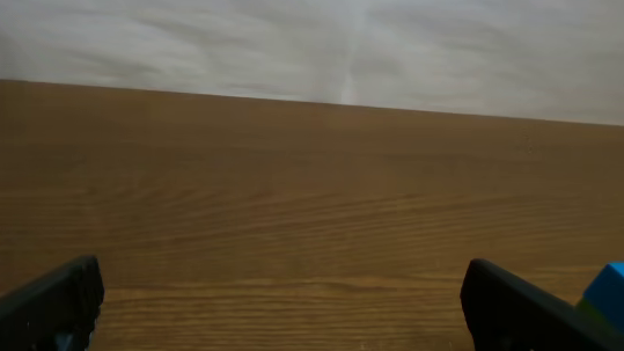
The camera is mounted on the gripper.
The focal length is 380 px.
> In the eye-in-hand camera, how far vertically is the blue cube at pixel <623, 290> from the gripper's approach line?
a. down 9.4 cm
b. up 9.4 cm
a
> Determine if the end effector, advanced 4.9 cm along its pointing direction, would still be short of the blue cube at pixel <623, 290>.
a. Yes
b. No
a
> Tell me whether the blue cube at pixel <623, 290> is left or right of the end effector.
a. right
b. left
a
